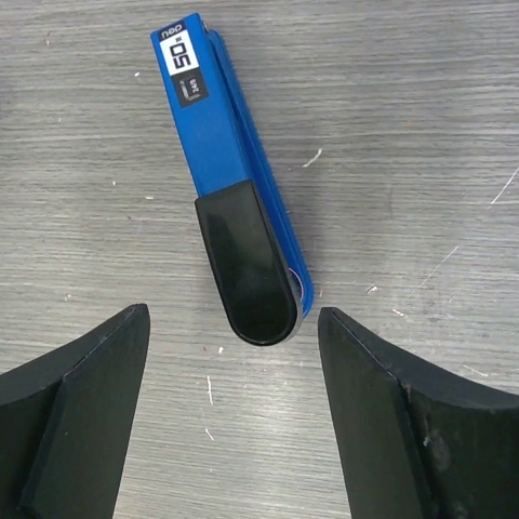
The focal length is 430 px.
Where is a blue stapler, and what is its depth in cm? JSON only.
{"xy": [262, 276], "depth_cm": 16.4}
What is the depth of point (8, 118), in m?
0.236
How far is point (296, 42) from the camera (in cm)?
20.6
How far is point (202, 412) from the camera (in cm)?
24.1
